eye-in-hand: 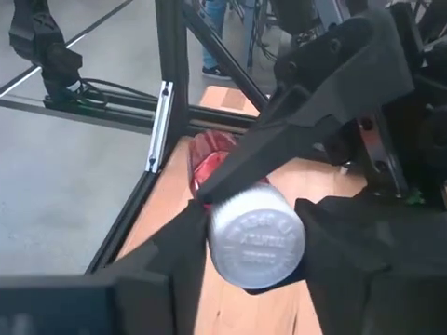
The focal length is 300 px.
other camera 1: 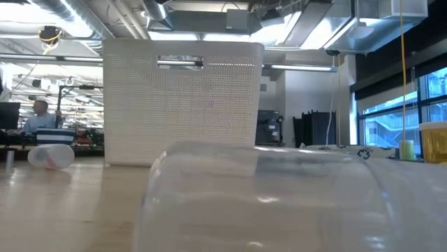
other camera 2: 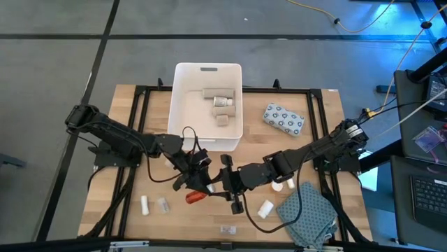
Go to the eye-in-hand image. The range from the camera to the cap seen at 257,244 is 8.9 cm.
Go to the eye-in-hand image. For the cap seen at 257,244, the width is 2.9 cm.
